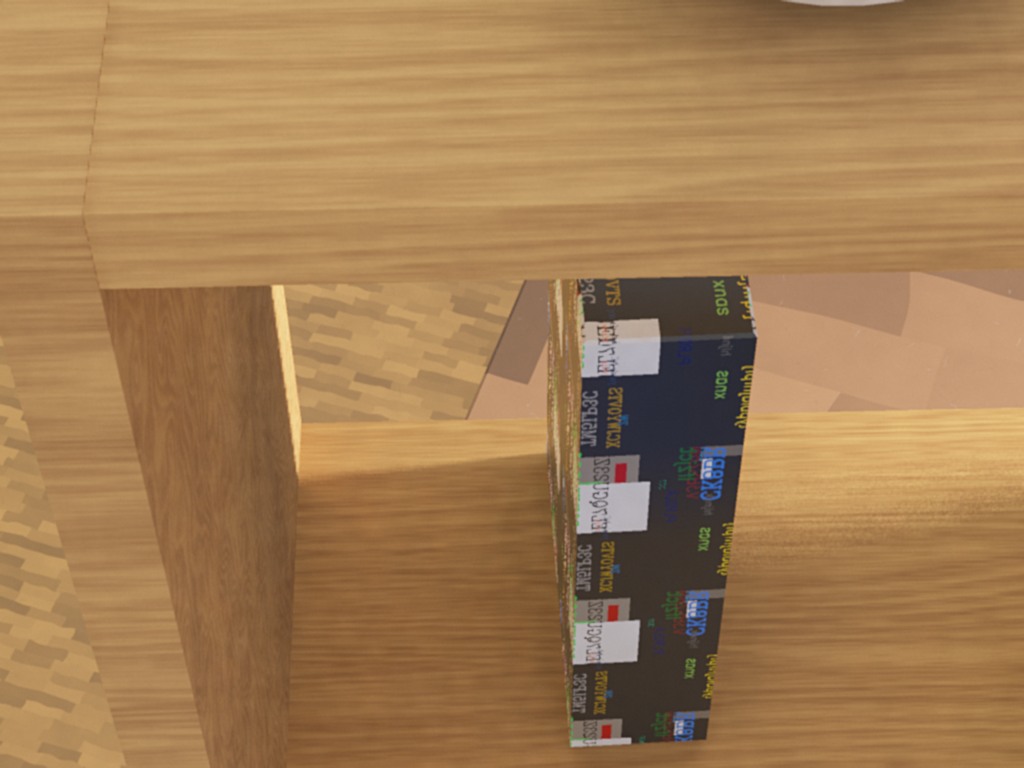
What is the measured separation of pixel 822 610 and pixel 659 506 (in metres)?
0.136

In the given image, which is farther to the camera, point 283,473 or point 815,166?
point 283,473

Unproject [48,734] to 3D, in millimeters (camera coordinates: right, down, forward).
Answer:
(-423, 320, 2058)

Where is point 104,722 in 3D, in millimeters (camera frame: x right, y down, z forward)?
(-373, 310, 2066)

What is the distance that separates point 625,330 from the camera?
491 mm

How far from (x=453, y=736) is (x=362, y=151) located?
325 millimetres

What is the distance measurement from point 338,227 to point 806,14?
8.3cm

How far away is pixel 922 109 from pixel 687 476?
200mm

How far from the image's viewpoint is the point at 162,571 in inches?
15.93

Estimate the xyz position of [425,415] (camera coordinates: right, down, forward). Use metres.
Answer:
(-0.087, 0.032, 2.280)

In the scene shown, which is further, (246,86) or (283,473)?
(283,473)

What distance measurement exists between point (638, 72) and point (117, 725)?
0.596 feet

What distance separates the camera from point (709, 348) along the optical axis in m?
0.493

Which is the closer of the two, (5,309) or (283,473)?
(5,309)

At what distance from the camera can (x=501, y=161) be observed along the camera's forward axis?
13.25 inches

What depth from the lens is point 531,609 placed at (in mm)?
660

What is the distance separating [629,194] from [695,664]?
288 millimetres

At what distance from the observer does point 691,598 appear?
57.3cm

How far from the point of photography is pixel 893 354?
45.01 inches

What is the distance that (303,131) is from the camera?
0.340 metres

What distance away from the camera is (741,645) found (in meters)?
0.652
